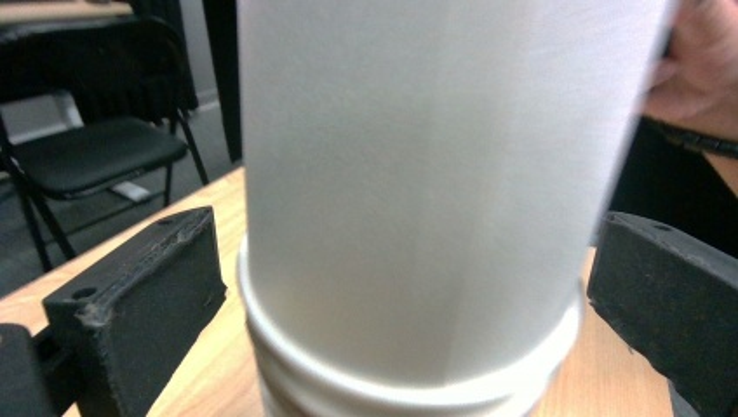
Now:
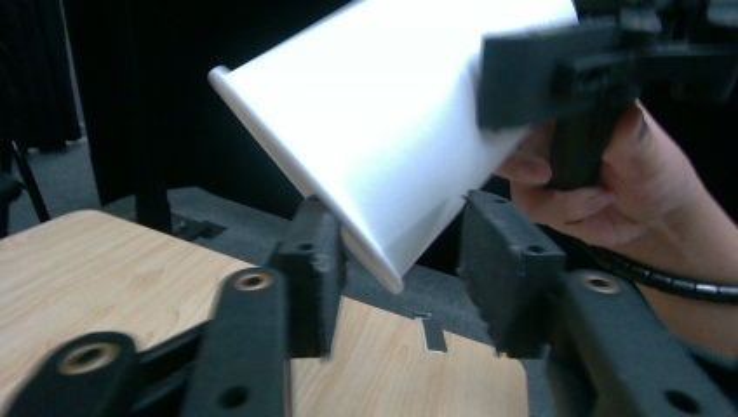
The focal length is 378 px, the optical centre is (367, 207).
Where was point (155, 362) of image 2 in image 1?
on the gripper
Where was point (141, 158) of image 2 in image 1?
hidden
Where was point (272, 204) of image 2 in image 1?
hidden
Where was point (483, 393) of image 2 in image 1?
hidden
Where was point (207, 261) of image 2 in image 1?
hidden
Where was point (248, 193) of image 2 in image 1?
hidden
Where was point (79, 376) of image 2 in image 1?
on the gripper
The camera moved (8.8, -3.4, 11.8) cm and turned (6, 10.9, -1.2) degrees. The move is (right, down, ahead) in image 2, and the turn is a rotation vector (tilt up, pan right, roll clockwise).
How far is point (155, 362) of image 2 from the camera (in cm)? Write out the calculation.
In image 1: it moves with the camera, so can't triangulate
Depth ≈ 6.3 cm
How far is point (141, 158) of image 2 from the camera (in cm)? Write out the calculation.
In image 1: hidden, so can't triangulate
Depth ≈ 128.7 cm
